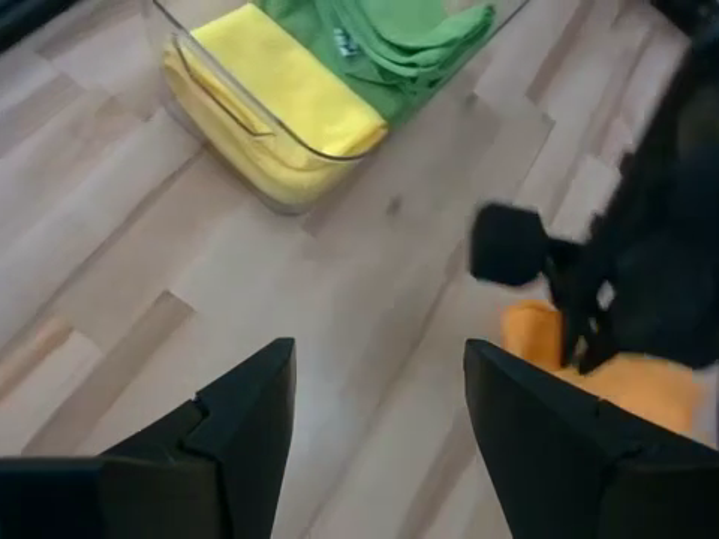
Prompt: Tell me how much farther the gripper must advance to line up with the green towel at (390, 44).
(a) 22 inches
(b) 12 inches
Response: b

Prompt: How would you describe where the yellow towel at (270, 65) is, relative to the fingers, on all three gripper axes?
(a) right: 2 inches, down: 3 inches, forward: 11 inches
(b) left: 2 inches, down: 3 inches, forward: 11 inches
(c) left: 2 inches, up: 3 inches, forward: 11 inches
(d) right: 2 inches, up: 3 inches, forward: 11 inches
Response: c

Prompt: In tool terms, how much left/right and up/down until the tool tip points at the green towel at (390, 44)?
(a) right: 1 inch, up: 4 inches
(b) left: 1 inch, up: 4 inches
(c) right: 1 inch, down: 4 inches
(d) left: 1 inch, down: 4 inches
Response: a

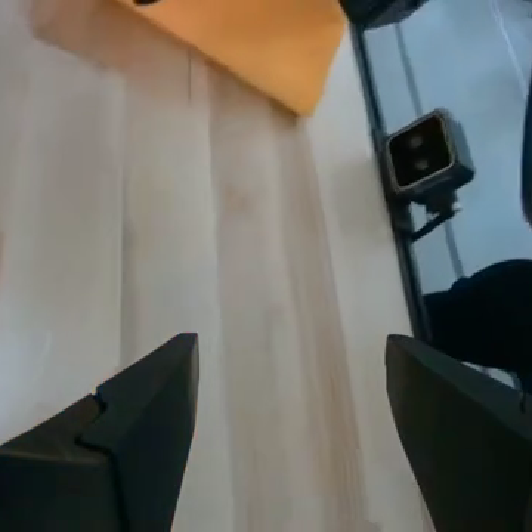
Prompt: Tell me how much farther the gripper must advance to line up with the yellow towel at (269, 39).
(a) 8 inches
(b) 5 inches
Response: a

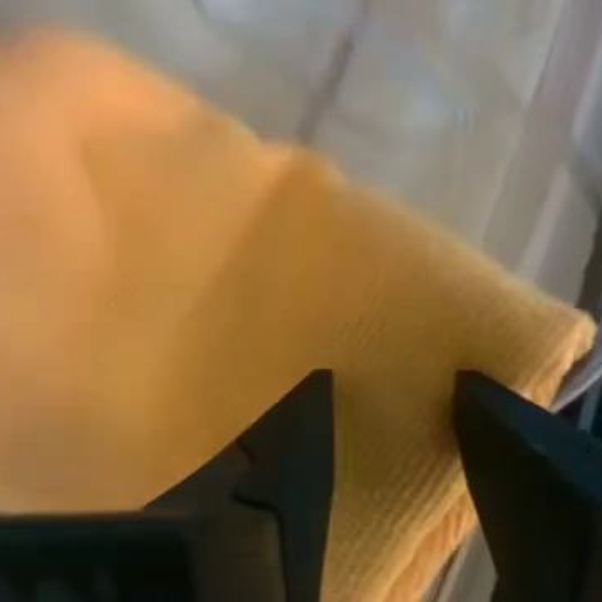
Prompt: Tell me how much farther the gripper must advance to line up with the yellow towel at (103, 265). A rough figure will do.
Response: 1 inch.

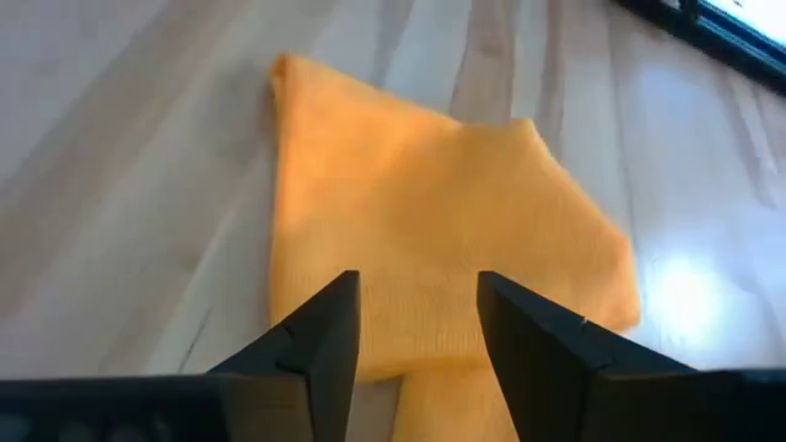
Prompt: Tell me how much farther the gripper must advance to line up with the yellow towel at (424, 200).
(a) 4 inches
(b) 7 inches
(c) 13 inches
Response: a

